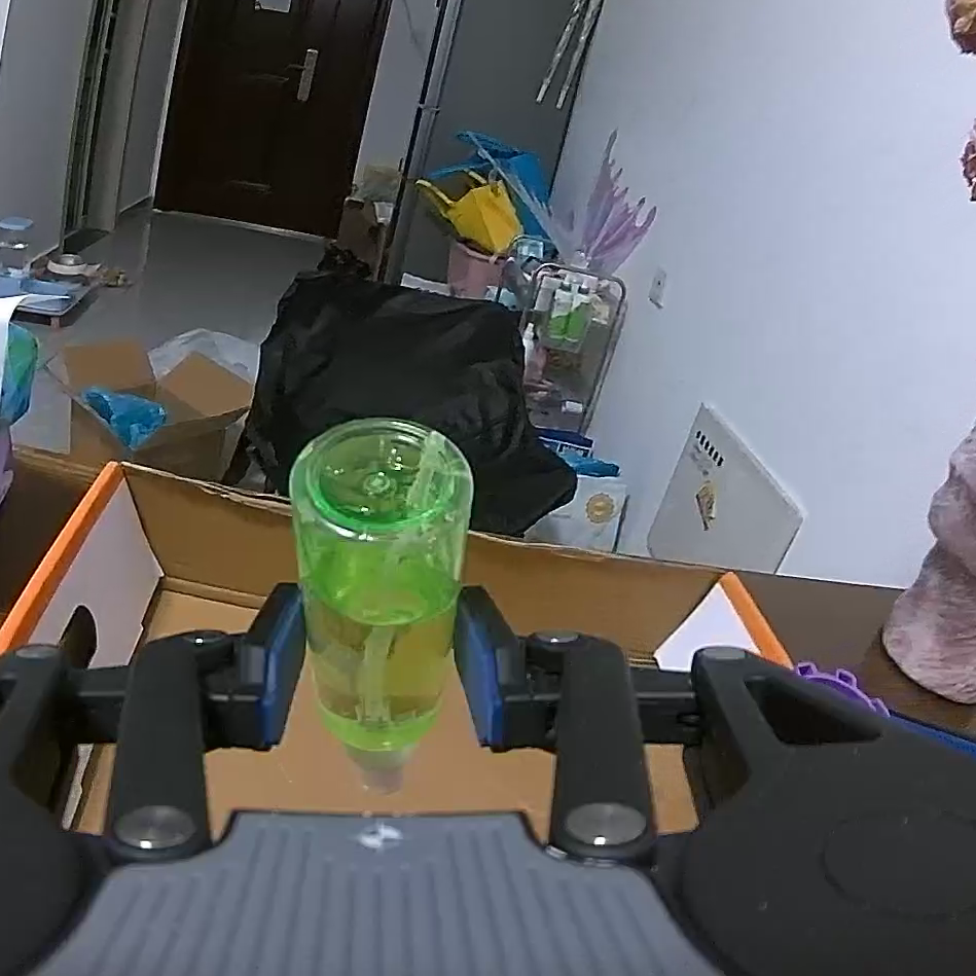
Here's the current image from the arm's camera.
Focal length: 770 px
[request] Set the gripper width for the green spray bottle at (x=383, y=551): how wide is it (mm)? Digits only.
[reply] 27
[request] How far is the open orange cardboard box at (x=59, y=551) located from the green spray bottle at (x=383, y=551) (mm)? Digits only.
[reply] 212
[request] Estimate the camera's range to the open orange cardboard box at (x=59, y=551). Answer in mm. Digits only.
[reply] 282
